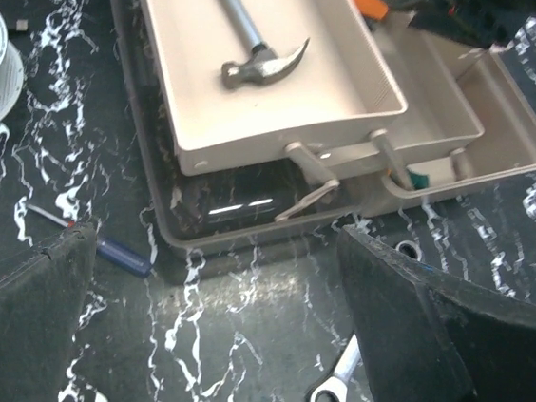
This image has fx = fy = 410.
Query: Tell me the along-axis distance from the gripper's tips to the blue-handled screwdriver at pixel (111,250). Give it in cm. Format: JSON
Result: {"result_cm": 15.3}
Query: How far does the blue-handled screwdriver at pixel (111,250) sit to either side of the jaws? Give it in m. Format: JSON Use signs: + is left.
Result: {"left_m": 0.118}
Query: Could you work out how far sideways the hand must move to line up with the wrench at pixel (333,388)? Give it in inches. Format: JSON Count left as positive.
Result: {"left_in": -4.6}
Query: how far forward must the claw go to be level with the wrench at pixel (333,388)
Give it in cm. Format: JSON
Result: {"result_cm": 2.6}
